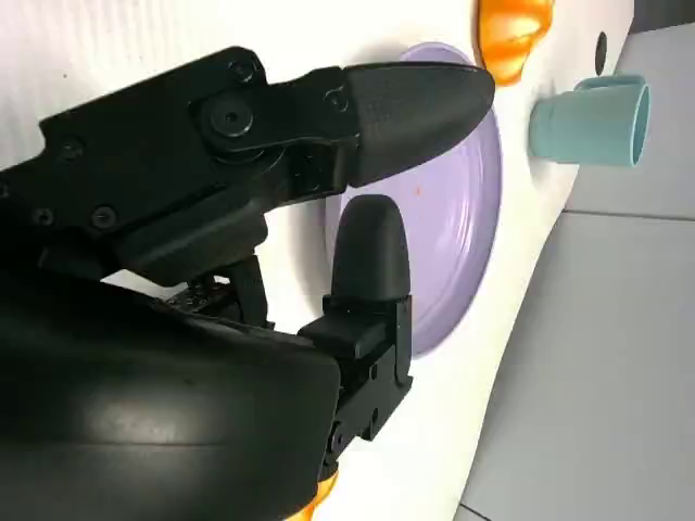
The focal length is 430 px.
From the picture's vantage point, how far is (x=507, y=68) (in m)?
0.32

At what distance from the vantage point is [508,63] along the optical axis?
31.4 centimetres

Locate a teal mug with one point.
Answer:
(592, 119)

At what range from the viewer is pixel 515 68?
0.32m

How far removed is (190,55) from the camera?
0.16 m

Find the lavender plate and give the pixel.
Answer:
(469, 223)
